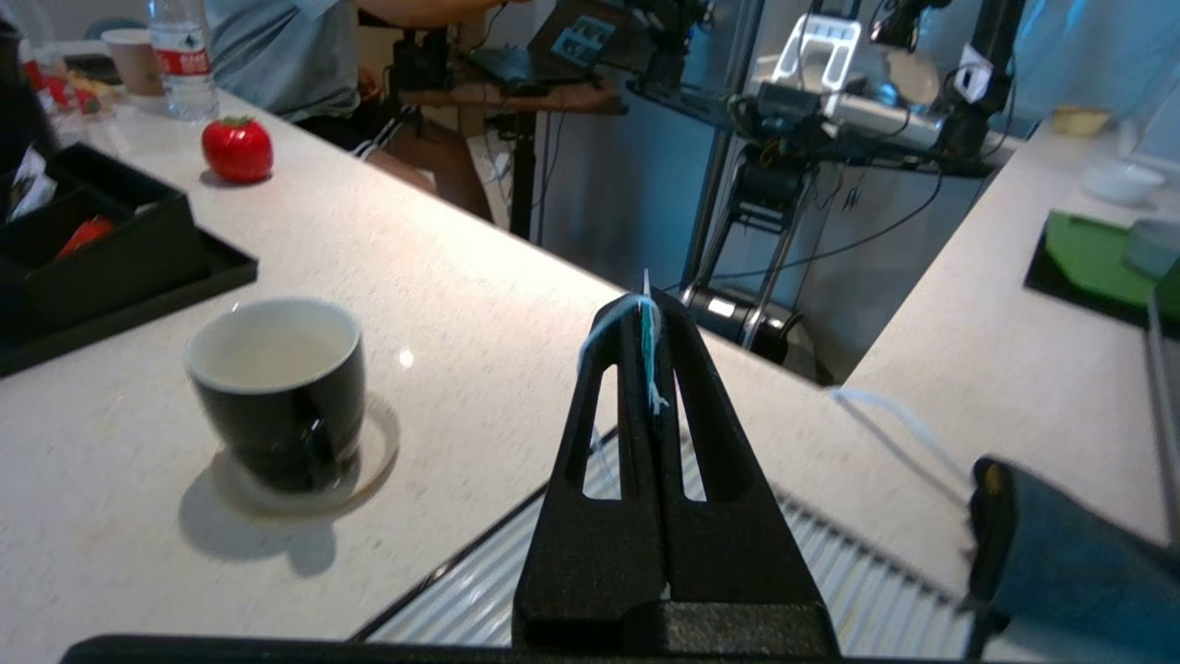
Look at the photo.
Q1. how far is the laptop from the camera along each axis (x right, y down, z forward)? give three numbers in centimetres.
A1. (-9.4, -73.9, 158.2)

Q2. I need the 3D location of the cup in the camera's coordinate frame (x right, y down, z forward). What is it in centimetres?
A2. (-18.9, 1.3, 35.3)

